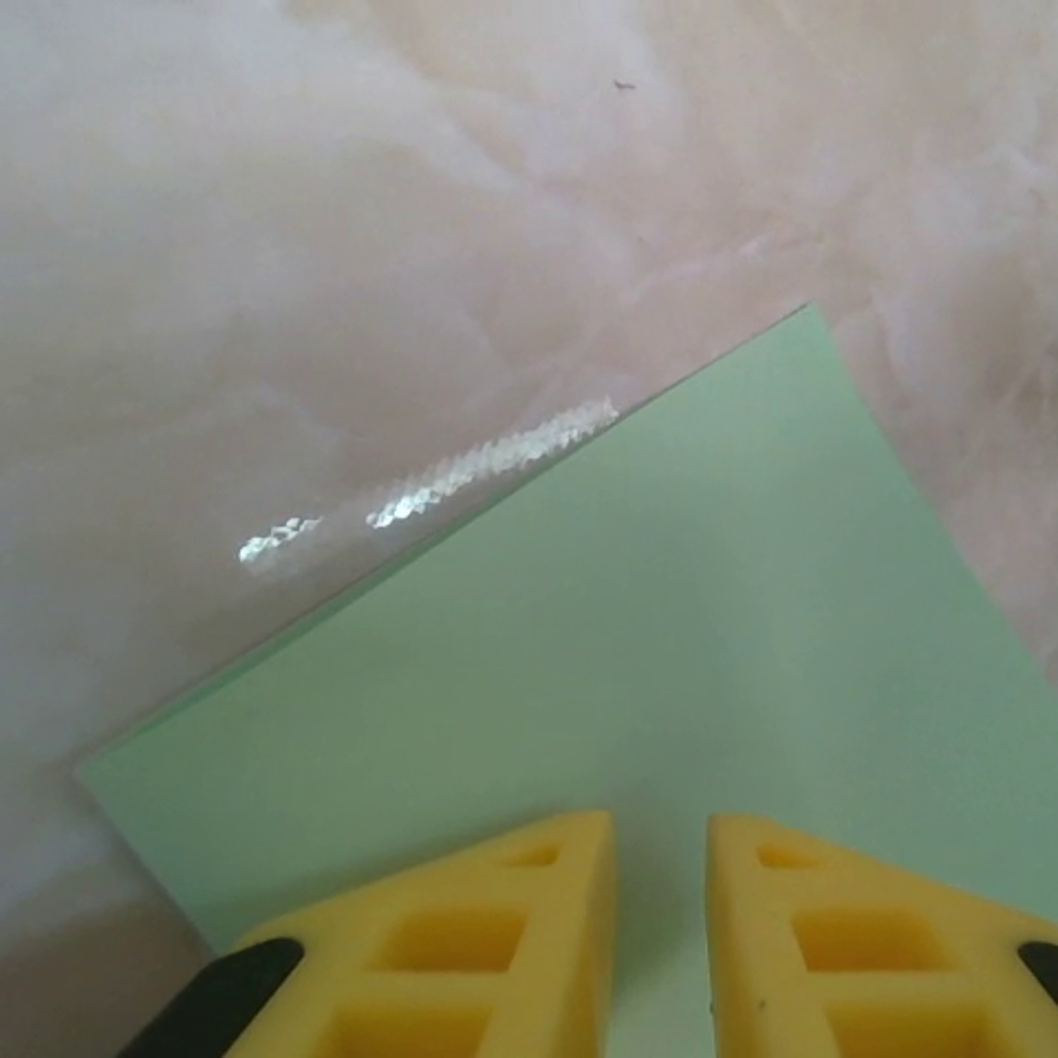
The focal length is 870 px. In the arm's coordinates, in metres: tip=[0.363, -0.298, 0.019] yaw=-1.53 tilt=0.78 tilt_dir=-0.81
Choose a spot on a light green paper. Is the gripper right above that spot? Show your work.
Light green paper: at (717, 616)
Spot straight below the gripper: (633, 841)
Error right in the picture ≈ 0.011 m
Error up in the picture ≈ 0.026 m
Picture right, in the arm's axes = (cos(yaw), sin(yaw)) = (cos(-1.53), sin(-1.53)) = (0.041, -0.999)
Picture up, in the arm's axes = (-sin(yaw), cos(yaw)) = (0.999, 0.041)
Move = error right × picture right + error up × picture up = 0.011 × (0.041, -0.999) + 0.026 × (0.999, 0.041) = (0.026, -0.010) m
Goal = tip + move = (0.363, -0.298) + (0.026, -0.010) = (0.389, -0.308) m
Distance to move = √(0.026² + (-0.010)²) = 0.028 m
Lined up (within 0.02 m)? 0.028 ≥ 0.02, so no
